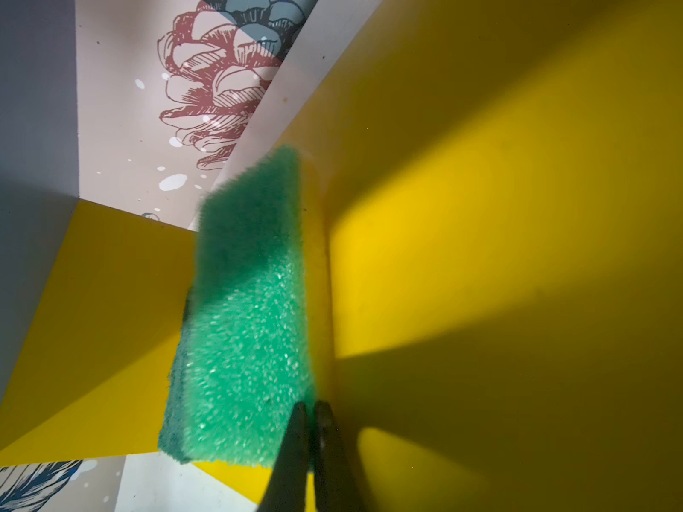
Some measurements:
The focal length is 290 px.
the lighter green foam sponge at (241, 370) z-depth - 11.4 centimetres
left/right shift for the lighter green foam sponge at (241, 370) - left: 2.9 centimetres
